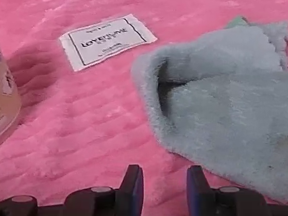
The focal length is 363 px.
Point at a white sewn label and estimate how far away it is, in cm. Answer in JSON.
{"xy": [105, 42], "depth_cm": 34.5}
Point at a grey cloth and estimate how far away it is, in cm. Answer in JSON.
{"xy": [248, 108], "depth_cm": 22.6}
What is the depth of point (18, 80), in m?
0.315
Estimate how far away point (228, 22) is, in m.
0.344
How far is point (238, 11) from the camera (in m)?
0.362
